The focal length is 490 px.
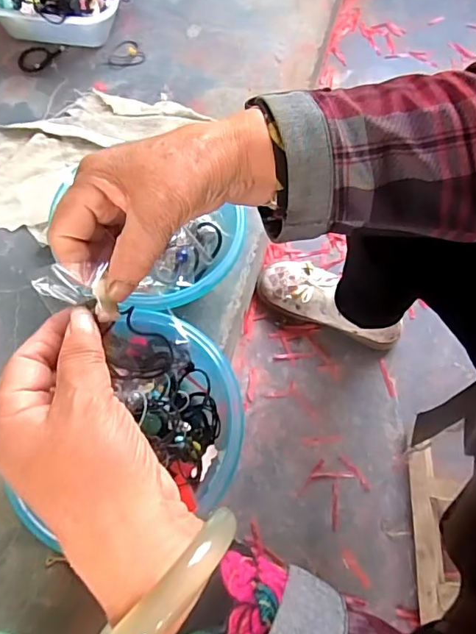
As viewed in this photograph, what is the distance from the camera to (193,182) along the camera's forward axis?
25.3cm

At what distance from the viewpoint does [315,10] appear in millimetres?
806

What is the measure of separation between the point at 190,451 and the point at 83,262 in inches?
12.29

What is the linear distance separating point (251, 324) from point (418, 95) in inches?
21.54

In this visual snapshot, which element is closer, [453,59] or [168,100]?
[168,100]

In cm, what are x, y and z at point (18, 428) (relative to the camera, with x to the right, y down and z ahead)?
(-9.7, 4.5, 22.8)

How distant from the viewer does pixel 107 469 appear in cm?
21.1

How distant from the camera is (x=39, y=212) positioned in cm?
63.8

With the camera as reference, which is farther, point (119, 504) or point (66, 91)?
point (66, 91)

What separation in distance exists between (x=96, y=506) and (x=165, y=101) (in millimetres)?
658

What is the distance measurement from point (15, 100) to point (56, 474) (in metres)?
0.691

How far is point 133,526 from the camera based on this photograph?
0.210 metres

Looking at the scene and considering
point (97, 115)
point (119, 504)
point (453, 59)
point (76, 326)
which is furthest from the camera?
point (453, 59)

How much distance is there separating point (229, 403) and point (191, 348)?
0.071 meters

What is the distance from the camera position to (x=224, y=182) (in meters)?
0.271

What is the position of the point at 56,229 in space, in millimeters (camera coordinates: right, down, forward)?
(-98, -51, 259)

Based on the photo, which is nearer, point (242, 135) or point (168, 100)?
point (242, 135)

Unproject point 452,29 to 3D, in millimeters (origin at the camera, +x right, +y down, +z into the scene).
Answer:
(510, -697, 1068)

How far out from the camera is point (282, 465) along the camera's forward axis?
747 mm

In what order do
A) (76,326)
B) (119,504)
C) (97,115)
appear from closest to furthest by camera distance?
(119,504) < (76,326) < (97,115)

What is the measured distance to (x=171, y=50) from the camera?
0.760 meters

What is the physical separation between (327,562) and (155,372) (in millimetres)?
379

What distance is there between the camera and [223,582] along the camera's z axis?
212mm
